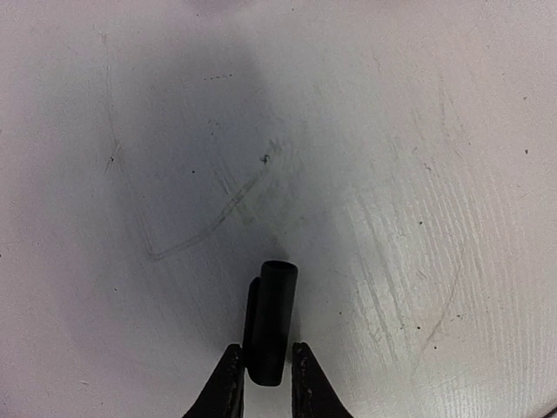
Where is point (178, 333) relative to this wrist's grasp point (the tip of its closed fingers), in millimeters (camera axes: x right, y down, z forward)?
(-35, -3, 6)

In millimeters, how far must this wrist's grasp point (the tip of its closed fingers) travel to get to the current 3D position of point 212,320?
24

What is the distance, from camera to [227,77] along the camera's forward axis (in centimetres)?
9.2

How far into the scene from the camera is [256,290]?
9.3cm

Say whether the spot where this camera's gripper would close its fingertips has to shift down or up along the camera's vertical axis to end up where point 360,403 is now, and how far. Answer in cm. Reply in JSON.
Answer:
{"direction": "down", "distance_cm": 2.9}

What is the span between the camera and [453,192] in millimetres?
90

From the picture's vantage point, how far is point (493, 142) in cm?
8.8

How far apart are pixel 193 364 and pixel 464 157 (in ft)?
0.414

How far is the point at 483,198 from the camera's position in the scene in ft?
0.293

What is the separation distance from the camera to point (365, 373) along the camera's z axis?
9.7 cm

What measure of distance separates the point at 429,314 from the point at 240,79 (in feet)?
0.351

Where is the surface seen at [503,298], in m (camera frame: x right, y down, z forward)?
(0.095, 0.039, 0.091)

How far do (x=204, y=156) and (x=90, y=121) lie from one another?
50mm

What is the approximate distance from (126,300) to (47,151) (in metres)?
0.070

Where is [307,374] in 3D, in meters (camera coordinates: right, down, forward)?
(0.010, 0.047, 0.072)

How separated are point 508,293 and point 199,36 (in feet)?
0.511

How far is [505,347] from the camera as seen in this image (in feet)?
0.302

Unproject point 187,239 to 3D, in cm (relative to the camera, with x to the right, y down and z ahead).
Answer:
(-2.8, 1.2, 9.7)

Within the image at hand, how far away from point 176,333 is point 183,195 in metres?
0.052

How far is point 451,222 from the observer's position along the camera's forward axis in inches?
3.58

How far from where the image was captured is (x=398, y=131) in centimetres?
9.0

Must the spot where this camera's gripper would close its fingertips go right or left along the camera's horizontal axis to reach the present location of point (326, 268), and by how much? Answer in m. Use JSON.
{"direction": "right", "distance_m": 0.018}
